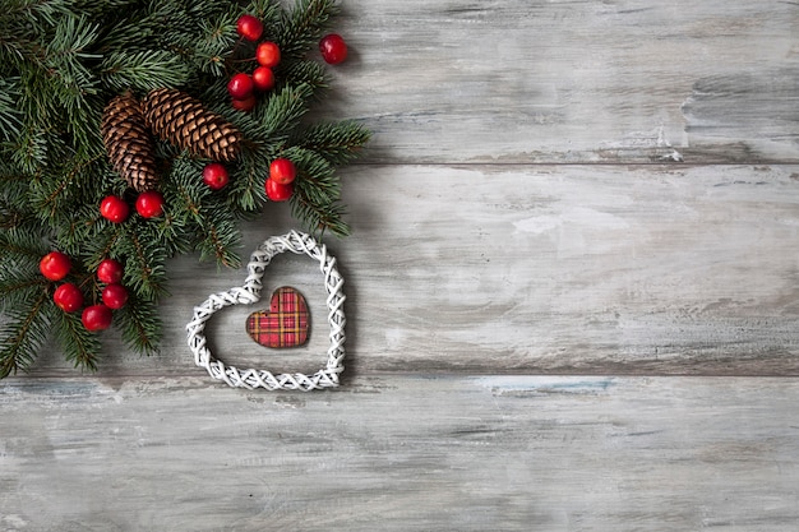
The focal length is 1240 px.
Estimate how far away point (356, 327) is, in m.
1.11
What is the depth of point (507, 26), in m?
1.11
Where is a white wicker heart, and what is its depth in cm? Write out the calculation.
Pixel: (254, 296)
Edges: (221, 379), (329, 255)
Span in pixels = sqrt((329 - 221)^2 + (379 - 255)^2) = 164 px
True span ≈ 14.5 cm
Depth = focal length * true span / span in pixels = 1240 * 14.5 / 164 = 109.6 cm
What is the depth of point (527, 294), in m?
1.11
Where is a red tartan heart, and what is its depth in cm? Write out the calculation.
Pixel: (281, 320)
Edges: (255, 341), (304, 300)
Span in pixels = sqrt((304 - 255)^2 + (341 - 300)^2) = 64 px
True span ≈ 5.6 cm
Depth = focal length * true span / span in pixels = 1240 * 5.6 / 64 = 108.5 cm
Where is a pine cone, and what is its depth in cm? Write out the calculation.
Pixel: (129, 142)
Edges: (115, 97), (143, 190)
Span in pixels = sqrt((143 - 115)^2 + (190 - 97)^2) = 97 px
True span ≈ 8.0 cm
Depth = focal length * true span / span in pixels = 1240 * 8.0 / 97 = 102.3 cm
